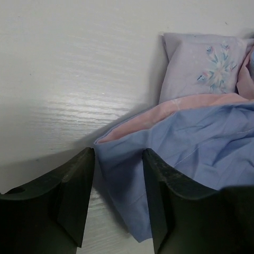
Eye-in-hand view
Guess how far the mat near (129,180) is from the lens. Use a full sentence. The camera is separated from the mat near (129,180) by 5.6 in.
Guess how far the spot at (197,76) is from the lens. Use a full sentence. The camera is separated from the spot at (197,76) by 6.8 in.
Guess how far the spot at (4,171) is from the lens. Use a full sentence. The camera is separated from the spot at (4,171) by 4.5 in.
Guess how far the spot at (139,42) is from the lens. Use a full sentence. The camera is separated from the spot at (139,42) by 6.4 in.
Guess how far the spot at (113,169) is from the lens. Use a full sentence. The camera is separated from the spot at (113,169) by 5.5 in.
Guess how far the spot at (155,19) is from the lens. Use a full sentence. The camera is separated from the spot at (155,19) by 6.8 in.
